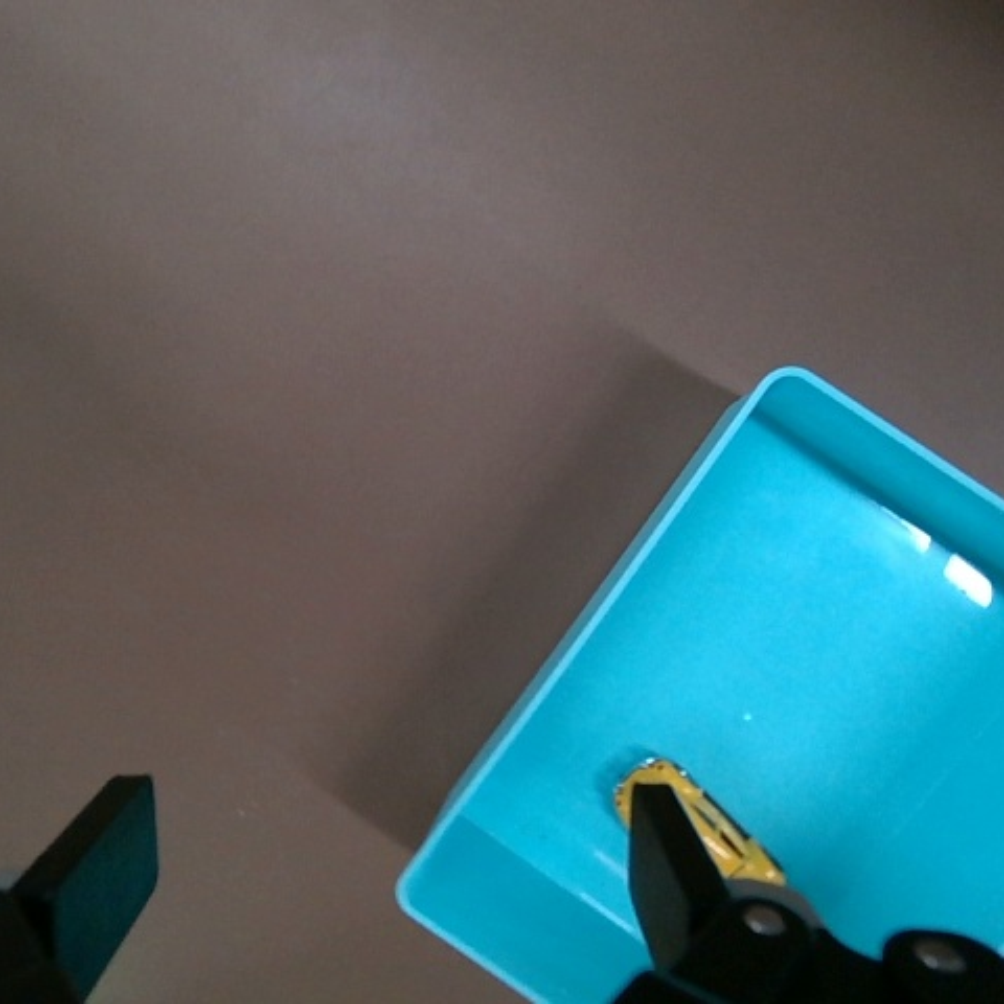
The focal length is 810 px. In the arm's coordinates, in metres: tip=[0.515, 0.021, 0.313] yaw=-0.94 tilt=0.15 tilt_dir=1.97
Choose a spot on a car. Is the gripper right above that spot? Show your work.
Car: pixel (737, 846)
Spot straight below the gripper: (506, 562)
Error right in the picture ≈ 0.130 m
Error up in the picture ≈ -0.157 m
Picture right, in the arm's axes = (cos(yaw), sin(yaw)) = (cos(-0.94), sin(-0.94)) = (0.590, -0.808)
Picture up, in the arm's axes = (-sin(yaw), cos(yaw)) = (0.808, 0.590)
Move = error right × picture right + error up × picture up = 0.130 × (0.590, -0.808) + (-0.157) × (0.808, 0.590) = (-0.050, -0.198) m
Goal = tip + move = (0.515, 0.021) + (-0.050, -0.198) = (0.465, -0.177) m
Length of the move = √((-0.050)² + (-0.198)²) = 0.204 m
Lined up (within 0.02 m)? 0.204 ≥ 0.02, so no
